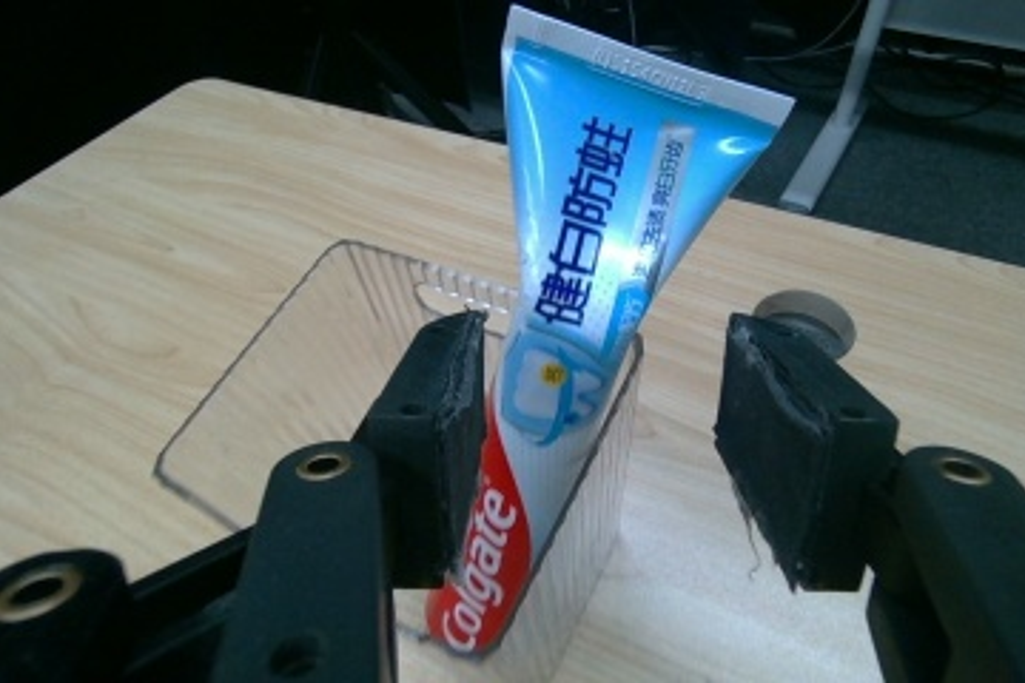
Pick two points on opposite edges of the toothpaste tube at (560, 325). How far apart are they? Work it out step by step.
Real size ≈ 13.1 cm
Edge pixels: (452, 646), (651, 56)
Size in the image = √((651 - 452)² + (646 - 56)²) = 623 px
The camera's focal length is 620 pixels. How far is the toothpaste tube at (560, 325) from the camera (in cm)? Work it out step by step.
Distance = focal length × real size / size in the image = 620 × 13.1 / 623 = 13.0 cm
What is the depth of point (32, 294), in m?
0.38
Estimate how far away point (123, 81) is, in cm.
97.0
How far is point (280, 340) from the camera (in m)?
0.19
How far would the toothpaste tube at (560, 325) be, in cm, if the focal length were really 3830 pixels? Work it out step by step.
Distance = focal length × real size / size in the image = 3830 × 13.1 / 623 = 80.5 cm
